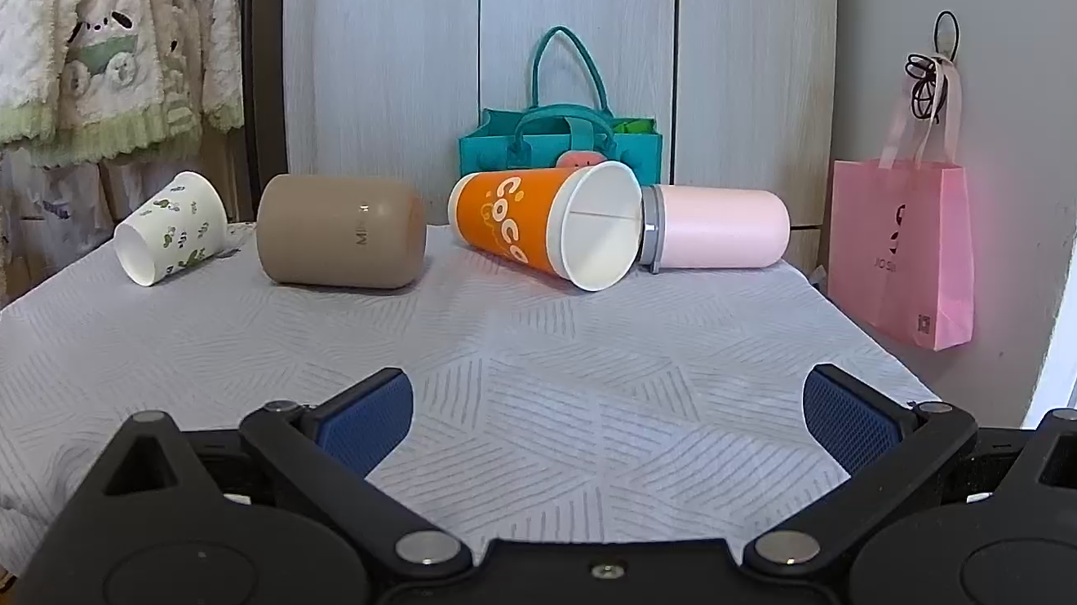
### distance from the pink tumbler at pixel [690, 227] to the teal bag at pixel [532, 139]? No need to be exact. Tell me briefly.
48 cm

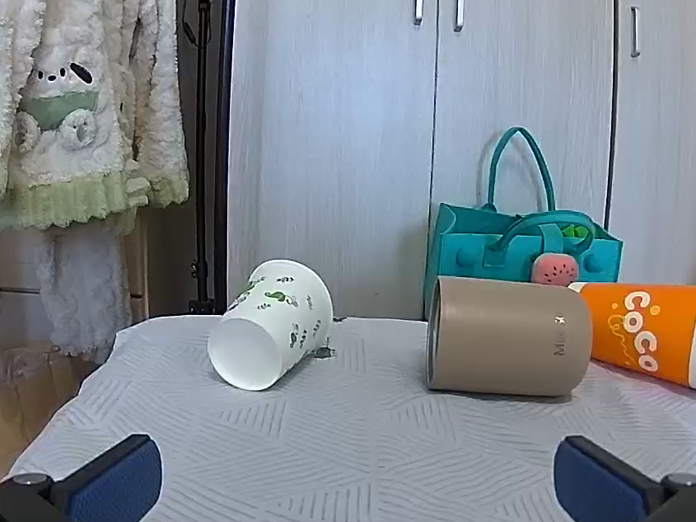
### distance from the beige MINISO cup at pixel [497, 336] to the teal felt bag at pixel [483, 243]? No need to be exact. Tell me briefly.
51 cm

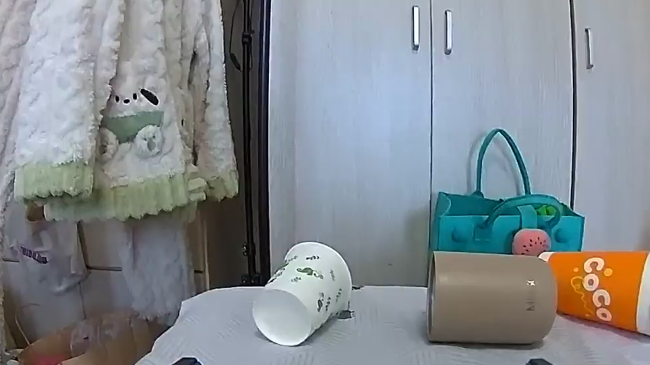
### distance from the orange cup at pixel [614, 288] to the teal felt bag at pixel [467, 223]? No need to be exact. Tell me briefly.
47 cm

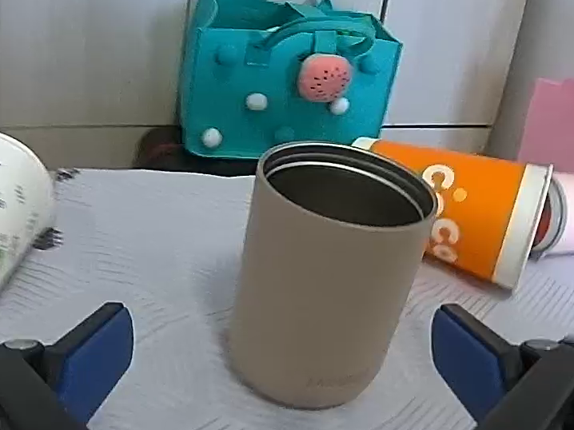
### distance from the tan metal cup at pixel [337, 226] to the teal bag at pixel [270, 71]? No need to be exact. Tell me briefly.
58 cm

